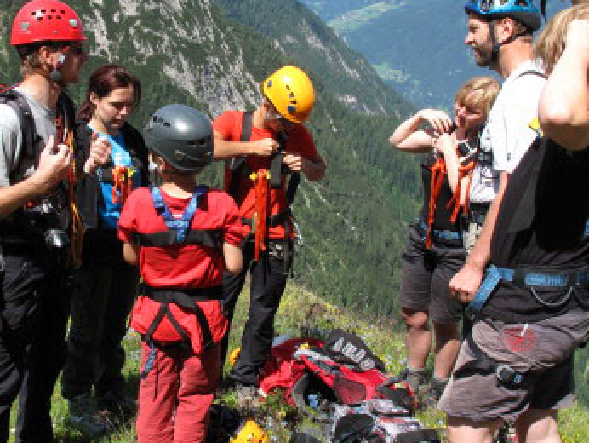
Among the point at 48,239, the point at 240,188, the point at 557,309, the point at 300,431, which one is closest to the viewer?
the point at 557,309

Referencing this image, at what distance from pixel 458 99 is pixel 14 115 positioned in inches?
201

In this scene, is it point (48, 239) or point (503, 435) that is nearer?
point (48, 239)

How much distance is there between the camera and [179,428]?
19.9ft

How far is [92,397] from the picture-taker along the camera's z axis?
27.9 feet

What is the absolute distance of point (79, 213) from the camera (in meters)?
6.59

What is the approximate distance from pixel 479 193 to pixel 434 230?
1.63 m

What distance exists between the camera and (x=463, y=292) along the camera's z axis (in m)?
4.87

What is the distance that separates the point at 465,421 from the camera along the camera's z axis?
500 cm

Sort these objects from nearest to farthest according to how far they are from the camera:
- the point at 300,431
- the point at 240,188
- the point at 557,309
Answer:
the point at 557,309, the point at 300,431, the point at 240,188

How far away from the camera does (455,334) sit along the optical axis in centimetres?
876

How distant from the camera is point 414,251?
8.97m

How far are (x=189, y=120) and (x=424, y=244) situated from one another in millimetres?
4243

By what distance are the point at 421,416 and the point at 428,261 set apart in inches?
77.3

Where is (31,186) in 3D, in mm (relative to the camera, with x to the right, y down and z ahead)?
(-2195, -286, 5019)

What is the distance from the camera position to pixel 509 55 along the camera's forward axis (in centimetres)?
590

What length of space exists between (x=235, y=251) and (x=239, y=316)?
7.60 metres

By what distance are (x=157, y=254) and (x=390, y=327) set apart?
10.2 metres

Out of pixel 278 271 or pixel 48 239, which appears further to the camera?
pixel 278 271

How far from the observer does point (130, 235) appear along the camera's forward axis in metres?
5.93

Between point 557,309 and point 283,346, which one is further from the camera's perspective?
point 283,346

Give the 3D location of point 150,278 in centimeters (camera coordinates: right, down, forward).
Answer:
(-138, 54, 592)

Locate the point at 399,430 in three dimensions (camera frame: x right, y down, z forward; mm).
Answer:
(1004, 2046, 6552)
